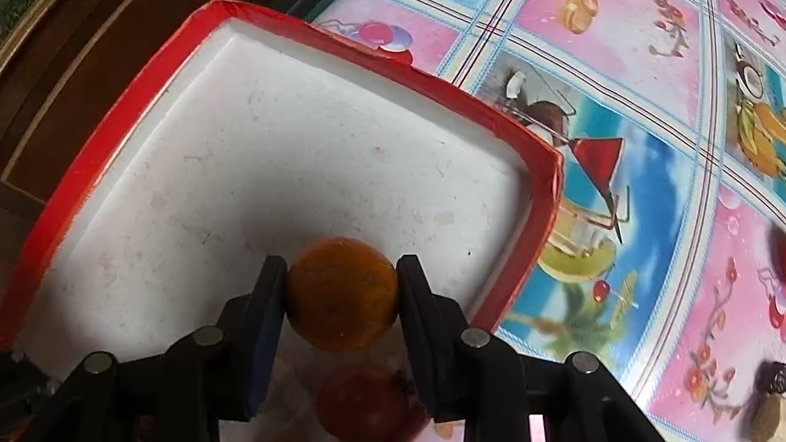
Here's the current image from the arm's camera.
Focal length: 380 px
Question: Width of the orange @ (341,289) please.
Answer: 3.3 cm

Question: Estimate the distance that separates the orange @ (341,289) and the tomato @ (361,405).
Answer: 4.5 cm

